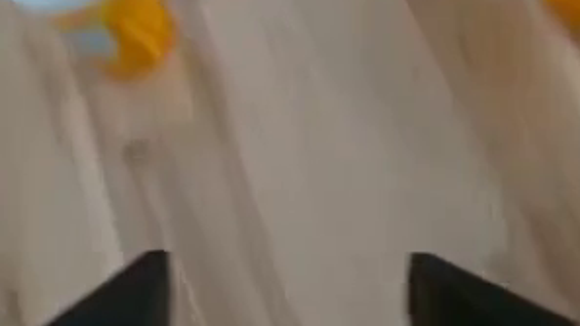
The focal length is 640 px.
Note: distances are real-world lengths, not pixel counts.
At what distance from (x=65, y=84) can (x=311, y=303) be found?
13.2 centimetres

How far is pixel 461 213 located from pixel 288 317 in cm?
6.7

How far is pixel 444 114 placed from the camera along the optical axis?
225 mm

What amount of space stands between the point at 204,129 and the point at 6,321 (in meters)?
0.102

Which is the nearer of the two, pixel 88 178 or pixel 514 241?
pixel 514 241

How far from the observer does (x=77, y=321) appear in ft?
0.249

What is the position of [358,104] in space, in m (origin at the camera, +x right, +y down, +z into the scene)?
(0.024, -0.021, 0.231)

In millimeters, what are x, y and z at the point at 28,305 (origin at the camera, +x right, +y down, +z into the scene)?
(-97, 53, 226)

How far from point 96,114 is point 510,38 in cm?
15.6

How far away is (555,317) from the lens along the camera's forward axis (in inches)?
3.19

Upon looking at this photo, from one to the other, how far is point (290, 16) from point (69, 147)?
100 mm

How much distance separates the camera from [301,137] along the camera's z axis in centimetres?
23.0

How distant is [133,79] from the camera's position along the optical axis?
0.810 ft

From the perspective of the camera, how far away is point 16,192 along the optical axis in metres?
0.241

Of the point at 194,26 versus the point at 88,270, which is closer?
the point at 88,270

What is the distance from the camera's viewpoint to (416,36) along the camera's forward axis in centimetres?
23.5

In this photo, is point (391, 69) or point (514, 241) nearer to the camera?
point (514, 241)

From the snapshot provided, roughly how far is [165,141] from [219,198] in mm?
32

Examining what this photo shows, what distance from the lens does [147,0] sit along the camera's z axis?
0.214 meters

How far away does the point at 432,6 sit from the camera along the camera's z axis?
23.7cm

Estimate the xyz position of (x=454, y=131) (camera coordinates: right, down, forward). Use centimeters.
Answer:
(5.6, -1.1, 22.2)
